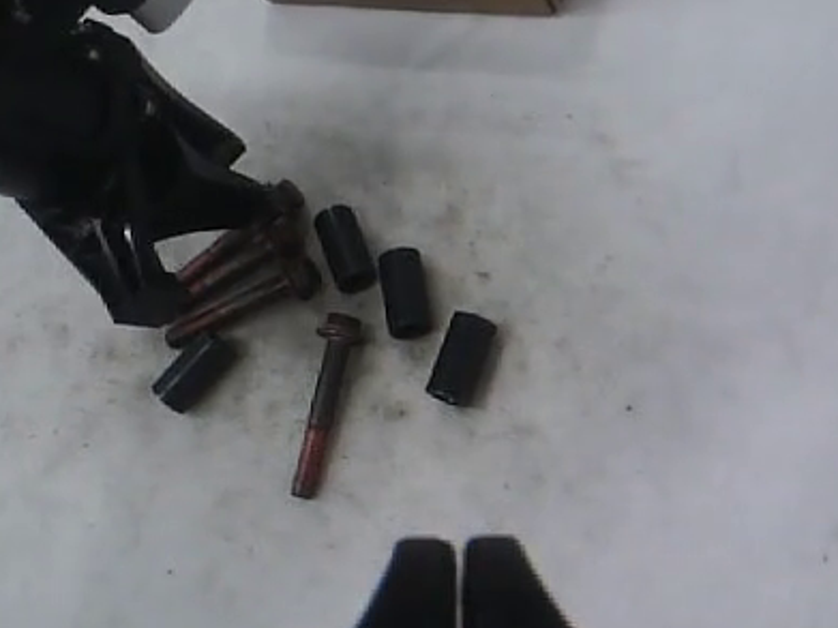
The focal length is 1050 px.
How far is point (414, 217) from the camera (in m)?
0.44
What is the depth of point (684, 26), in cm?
43.0
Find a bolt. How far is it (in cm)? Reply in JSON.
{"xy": [343, 335], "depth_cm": 42.1}
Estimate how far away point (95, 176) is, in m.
0.36
